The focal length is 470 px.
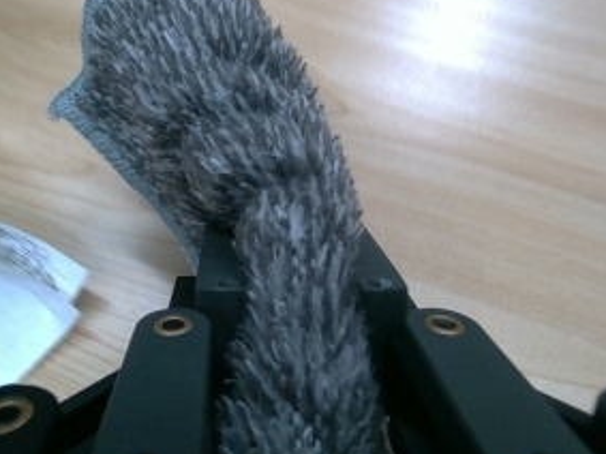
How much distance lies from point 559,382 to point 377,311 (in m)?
0.10

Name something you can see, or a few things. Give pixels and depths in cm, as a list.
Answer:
- grey fuzzy cloth [240, 161]: 8.4 cm

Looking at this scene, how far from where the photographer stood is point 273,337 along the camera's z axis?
7.2 centimetres

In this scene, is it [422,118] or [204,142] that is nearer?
[204,142]

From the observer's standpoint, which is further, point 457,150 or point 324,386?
point 457,150

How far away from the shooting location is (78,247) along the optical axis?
0.15 metres

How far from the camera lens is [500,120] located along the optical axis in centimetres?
19.3

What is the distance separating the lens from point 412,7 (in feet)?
0.72

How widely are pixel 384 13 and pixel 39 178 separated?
6.46 inches

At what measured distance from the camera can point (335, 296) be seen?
0.250ft

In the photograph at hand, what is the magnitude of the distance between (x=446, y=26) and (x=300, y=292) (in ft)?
0.60

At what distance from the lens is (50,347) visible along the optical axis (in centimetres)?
13.3

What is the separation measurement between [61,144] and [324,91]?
0.11 m

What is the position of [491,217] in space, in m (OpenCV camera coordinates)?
(0.065, -0.003, 0.173)

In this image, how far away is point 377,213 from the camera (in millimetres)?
168

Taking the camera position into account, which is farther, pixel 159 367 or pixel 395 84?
pixel 395 84

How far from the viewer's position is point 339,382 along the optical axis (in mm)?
69

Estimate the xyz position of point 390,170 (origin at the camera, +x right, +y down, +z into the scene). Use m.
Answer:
(0.032, -0.021, 0.177)
